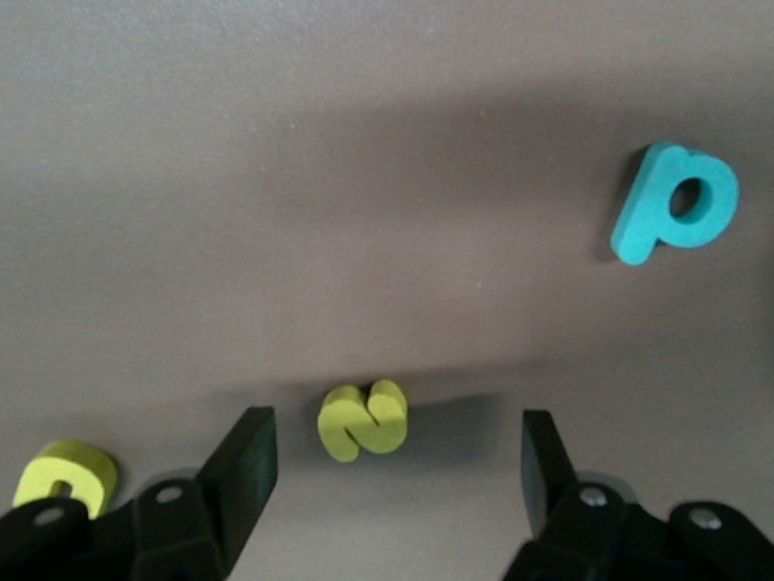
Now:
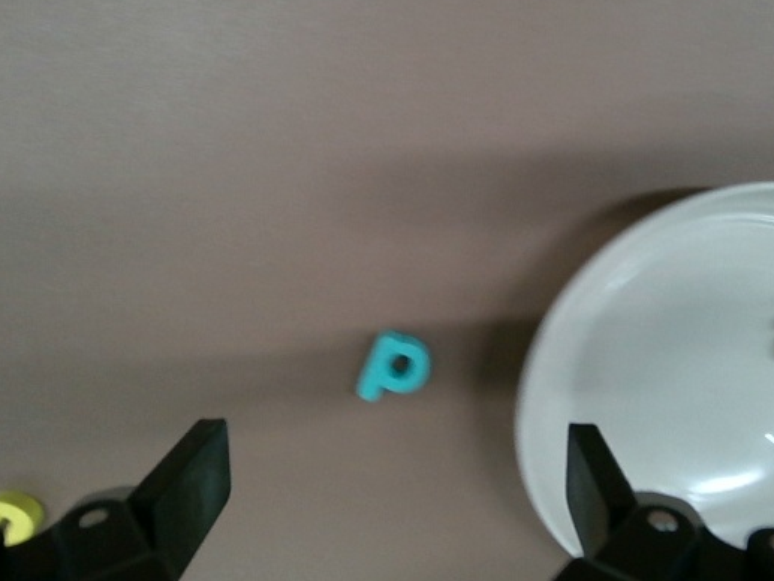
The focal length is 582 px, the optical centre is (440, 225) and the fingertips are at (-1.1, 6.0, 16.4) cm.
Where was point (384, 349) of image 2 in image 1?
[663, 171]
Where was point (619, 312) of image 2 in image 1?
out of view
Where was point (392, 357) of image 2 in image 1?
[678, 183]
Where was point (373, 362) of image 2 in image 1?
[642, 199]
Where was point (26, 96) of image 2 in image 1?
out of view
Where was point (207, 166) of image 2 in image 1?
out of view
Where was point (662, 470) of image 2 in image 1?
out of view
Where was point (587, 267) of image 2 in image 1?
out of view
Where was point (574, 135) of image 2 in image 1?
out of view
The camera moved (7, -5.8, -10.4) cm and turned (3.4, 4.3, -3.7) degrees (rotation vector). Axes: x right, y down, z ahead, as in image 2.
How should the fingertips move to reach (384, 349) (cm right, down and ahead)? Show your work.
In image 1: (663, 171)
Lens distortion: small
With the camera's turn undone = (663, 171) rotated by (-3.4, -4.3, 3.7) degrees = (615, 219)
Parallax in x = 615 − 384 = 231 px
Pixels from centre = 615 − 440 = 175 px
Depth = (focal length × move right − pixels from centre × move ahead) / parallax = (582 × 7 − 175 × (-10.4)) / 231 = (4074 − (-1820)) / 231 = 5894 / 231 = 25.5 cm
Right of the camera = (x − centre x) × depth / focal length = (384 − 440) × 25.5 / 582 = -2.5 cm
Down from the camera = (y − centre y) × depth / focal length = (349 − 225) × 25.5 / 582 = 5.4 cm
From the fingertips = (right, down, depth) − fingertips = (-2.5, 5.4, 25.5) − (-1.1, 6.0, 16.4) = (-1.4, -0.6, 9.1) cm
Between the fingers? no
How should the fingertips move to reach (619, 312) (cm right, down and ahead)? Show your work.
In image 1: out of view, so can't triangulate
Estimated depth ≈ 25.1 cm
Right of the camera = (x − centre x) × depth / focal length = (619 − 440) × 25.1 / 582 = 7.7 cm
Down from the camera = (y − centre y) × depth / focal length = (312 − 225) × 25.1 / 582 = 3.8 cm
From the fingertips = (right, down, depth) − fingertips = (7.7, 3.8, 25.1) − (-1.1, 6.0, 16.4) = (8.8, -2.2, 8.7) cm
Between the fingers? no
